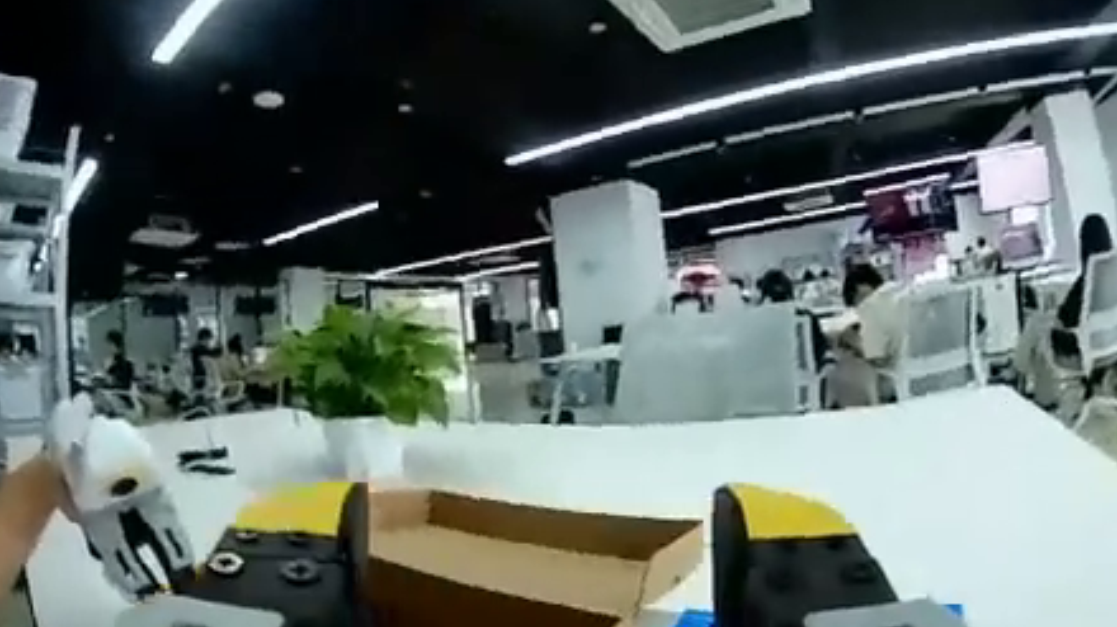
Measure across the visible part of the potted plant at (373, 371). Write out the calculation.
Physical size: about 24.5 cm
Edges: (330, 305), (407, 422)
Apparent size = sqrt((407 - 330)^2 + (422 - 305)^2) = 140 px
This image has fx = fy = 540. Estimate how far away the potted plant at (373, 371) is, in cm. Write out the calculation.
Distance from the camera = focal length * physical size / apparent size = 540 * 24.5 / 140 = 94.5 cm
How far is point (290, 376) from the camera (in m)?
0.92
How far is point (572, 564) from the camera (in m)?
0.39
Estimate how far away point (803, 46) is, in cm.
320.1
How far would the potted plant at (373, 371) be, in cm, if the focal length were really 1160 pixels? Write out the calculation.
Distance from the camera = focal length * physical size / apparent size = 1160 * 24.5 / 140 = 203.0 cm
